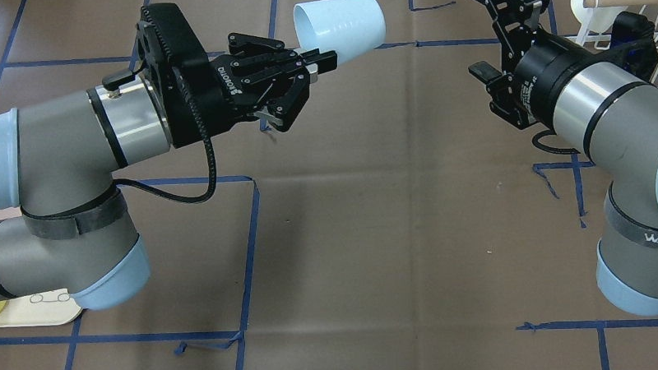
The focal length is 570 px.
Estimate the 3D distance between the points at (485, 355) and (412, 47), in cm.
51.8
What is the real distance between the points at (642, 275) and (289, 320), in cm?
49.7
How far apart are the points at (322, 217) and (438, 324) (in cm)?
23.3
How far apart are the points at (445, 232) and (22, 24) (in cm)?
86.6
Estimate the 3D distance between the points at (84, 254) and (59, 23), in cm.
72.5
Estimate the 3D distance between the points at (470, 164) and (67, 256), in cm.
55.6
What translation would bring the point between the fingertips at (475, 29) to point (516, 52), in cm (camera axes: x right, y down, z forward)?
2.8, 4.3, -7.9
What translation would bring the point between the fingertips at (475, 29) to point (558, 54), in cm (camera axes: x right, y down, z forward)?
5.4, 5.6, -12.9
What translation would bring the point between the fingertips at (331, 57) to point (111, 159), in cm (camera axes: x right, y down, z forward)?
-17.8, 11.3, -11.0
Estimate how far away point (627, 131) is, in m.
0.424
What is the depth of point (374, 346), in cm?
77.9
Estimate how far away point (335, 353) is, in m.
0.777
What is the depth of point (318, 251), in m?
0.840
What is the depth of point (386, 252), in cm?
83.4
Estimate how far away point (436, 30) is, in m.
0.991
